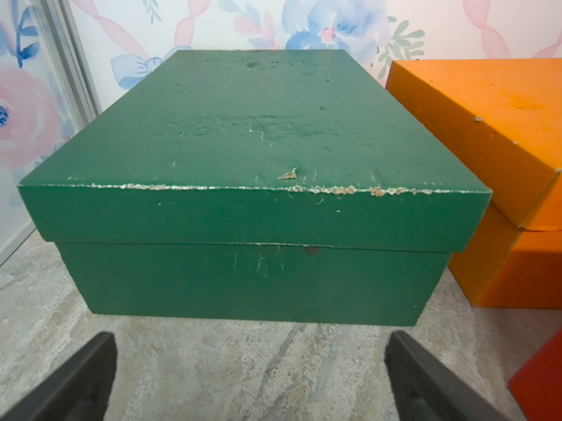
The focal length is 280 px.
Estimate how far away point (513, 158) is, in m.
0.177
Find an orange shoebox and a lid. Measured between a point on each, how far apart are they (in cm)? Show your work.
Orange shoebox: pixel (552, 127), depth ≈ 19.0 cm
Lid: pixel (252, 146), depth ≈ 17.8 cm
Difference in the image plane ≈ 20.2 cm
Depth difference = 19.0 - 17.8 = 1.2 cm
Straight-line distance = sqrt(difference in the image plane^2 + depth difference^2) = sqrt(20.2^2 + 1.2^2) = 20.2 cm
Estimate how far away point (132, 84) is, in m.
0.462
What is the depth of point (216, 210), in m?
0.152
